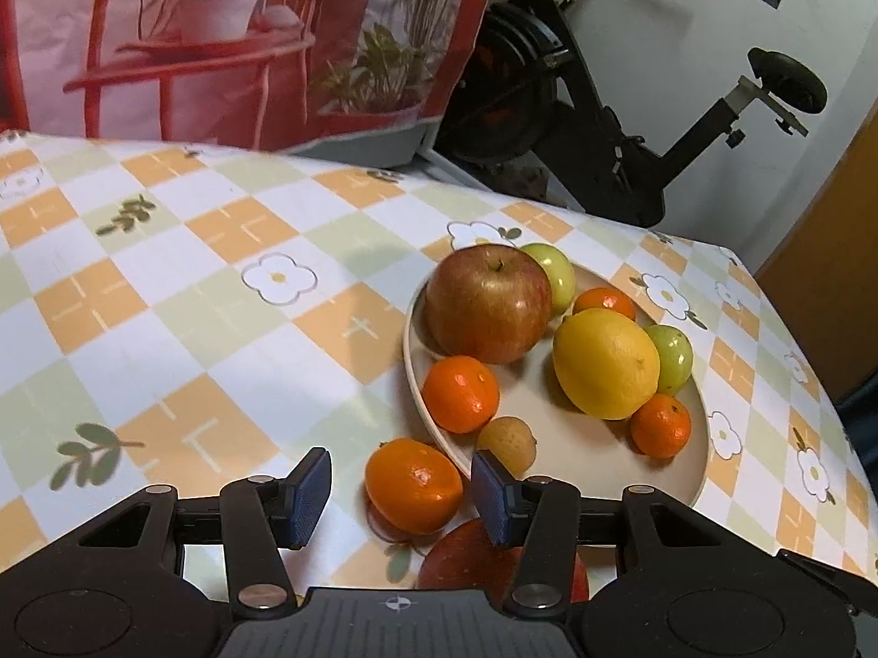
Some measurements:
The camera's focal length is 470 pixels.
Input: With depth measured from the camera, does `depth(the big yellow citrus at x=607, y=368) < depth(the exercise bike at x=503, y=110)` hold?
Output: yes
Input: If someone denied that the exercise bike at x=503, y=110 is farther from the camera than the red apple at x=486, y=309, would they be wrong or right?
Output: wrong
